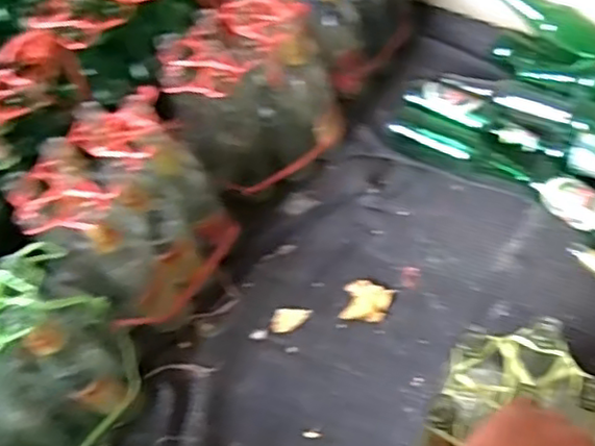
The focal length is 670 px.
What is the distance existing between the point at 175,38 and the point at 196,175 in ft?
0.683

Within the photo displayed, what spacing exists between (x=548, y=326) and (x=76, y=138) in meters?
0.722

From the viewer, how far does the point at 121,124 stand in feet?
3.387

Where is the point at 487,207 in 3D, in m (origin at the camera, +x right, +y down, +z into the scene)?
(0.317, -0.026, 1.085)

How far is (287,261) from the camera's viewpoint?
113.3 cm

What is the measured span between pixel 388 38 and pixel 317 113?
0.214 metres

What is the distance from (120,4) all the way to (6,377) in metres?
0.621

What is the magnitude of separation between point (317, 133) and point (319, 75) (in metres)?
0.095

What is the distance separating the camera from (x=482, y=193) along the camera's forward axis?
109.7 centimetres

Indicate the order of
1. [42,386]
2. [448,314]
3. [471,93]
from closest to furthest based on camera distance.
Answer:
[42,386], [448,314], [471,93]

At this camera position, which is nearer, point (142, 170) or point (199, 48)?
point (142, 170)

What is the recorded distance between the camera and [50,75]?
1138mm

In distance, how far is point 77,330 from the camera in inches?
36.84

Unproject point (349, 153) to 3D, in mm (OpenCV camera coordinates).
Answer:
(99, -121, 1214)

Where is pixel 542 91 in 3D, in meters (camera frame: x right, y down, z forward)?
(0.417, -0.225, 1.106)

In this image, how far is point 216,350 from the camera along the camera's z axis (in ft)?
3.451

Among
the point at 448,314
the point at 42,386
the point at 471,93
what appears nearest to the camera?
the point at 42,386

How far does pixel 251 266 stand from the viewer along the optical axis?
1129mm

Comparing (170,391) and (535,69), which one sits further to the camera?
(535,69)

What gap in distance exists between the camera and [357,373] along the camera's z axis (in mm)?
982

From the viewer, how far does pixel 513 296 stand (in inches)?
39.09

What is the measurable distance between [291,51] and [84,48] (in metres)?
0.313
